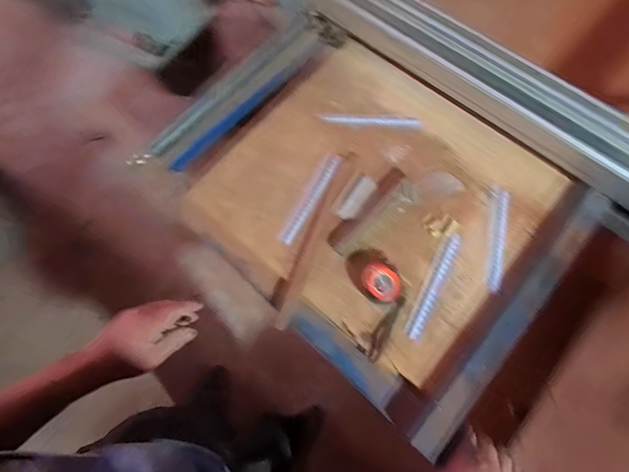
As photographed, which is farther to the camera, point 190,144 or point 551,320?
point 551,320

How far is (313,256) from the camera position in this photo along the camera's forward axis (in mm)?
601

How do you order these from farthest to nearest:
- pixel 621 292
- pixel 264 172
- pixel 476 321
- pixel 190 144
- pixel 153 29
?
pixel 153 29 → pixel 621 292 → pixel 190 144 → pixel 264 172 → pixel 476 321

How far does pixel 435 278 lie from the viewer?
57.3cm

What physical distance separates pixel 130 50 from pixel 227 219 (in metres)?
1.407

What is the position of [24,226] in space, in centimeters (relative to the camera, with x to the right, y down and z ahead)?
(-139.5, -4.4, 171.5)

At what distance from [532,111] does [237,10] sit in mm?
1320

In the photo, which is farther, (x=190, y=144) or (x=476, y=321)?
(x=190, y=144)

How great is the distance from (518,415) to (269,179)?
3.932 ft

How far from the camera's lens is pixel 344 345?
0.563 meters

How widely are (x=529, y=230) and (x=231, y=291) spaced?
1127mm

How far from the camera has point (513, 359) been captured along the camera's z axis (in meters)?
1.338

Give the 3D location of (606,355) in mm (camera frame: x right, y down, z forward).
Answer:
(894, 366, 1049)

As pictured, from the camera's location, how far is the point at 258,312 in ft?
4.667

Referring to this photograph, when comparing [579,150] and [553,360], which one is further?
[553,360]

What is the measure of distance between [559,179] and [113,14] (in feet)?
5.671

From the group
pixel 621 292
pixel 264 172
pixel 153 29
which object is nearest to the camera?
pixel 264 172

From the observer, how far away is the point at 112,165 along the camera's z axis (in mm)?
1584

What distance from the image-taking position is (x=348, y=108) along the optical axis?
71.4 centimetres

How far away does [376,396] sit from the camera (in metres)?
0.531

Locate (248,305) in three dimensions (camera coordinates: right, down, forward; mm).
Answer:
(-270, 284, 1427)

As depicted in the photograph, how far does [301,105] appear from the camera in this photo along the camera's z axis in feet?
2.257

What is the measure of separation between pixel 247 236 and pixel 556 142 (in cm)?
73.8
